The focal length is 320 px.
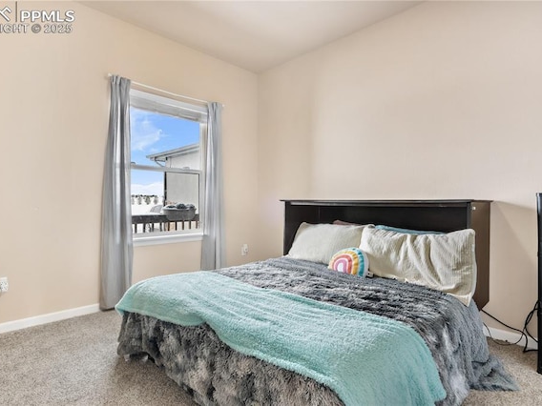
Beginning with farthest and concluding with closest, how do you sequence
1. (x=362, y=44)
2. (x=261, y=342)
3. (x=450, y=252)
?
(x=362, y=44), (x=450, y=252), (x=261, y=342)

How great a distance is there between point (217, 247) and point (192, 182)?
0.79m

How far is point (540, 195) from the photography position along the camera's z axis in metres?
1.91

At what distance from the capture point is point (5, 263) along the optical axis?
2.31 meters

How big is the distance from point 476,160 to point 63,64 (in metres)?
3.36

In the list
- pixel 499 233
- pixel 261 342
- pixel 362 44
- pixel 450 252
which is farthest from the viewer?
pixel 362 44

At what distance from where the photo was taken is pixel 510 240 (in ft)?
7.48

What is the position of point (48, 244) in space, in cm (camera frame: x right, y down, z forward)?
(-181, 34, 252)

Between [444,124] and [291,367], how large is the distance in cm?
230

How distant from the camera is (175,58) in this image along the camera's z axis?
3.28 metres

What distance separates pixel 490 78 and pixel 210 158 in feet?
8.51

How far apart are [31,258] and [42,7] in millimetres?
1995

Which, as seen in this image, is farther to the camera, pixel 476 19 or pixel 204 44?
pixel 204 44

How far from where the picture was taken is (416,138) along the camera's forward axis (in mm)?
2719

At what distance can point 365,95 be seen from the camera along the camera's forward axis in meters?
3.05

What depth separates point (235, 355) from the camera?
1280 millimetres

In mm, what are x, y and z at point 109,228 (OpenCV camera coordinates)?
(-1440, 225, 2773)

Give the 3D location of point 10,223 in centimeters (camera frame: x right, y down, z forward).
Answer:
(-197, 16, 234)

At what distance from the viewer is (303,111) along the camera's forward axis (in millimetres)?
3589

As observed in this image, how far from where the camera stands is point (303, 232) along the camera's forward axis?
293cm

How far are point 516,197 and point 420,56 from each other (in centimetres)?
135

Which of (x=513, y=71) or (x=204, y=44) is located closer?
(x=513, y=71)

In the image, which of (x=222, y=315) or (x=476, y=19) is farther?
(x=476, y=19)
